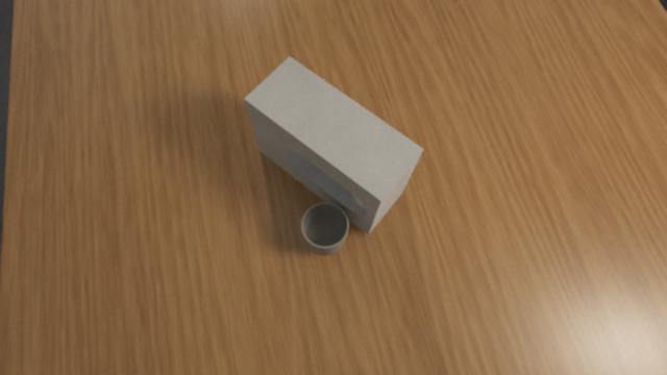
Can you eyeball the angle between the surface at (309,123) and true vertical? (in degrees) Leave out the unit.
90
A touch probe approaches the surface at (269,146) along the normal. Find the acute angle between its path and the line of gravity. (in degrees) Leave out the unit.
90
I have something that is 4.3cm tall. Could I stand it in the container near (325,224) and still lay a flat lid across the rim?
no
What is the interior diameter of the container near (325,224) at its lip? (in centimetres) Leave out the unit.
2.8
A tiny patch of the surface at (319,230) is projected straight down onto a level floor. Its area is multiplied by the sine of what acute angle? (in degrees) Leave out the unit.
90
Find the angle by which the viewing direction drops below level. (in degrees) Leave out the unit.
68
